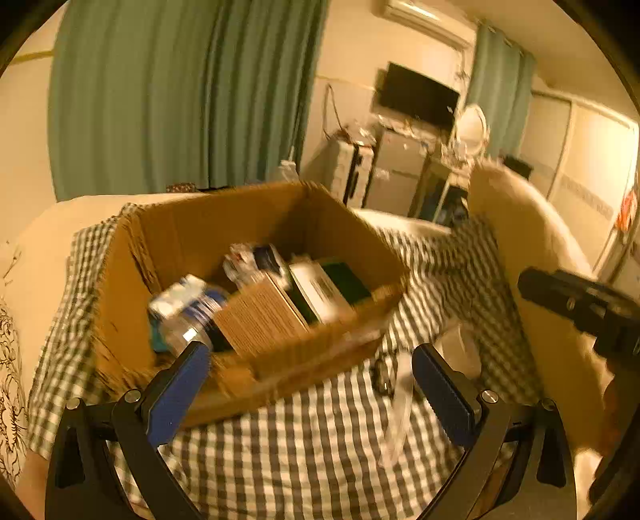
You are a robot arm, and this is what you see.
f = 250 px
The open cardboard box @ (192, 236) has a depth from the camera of 303 millimeters.
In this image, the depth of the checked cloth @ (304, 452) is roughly 208 millimeters.
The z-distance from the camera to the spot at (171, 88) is 1066 millimeters.
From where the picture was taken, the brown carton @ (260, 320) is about 230 millimeters away.
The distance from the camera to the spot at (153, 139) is 986 millimeters.
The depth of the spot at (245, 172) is 2023 millimeters.
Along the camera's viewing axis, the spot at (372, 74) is 1483 millimeters out.
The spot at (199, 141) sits 1718 millimeters from the camera.
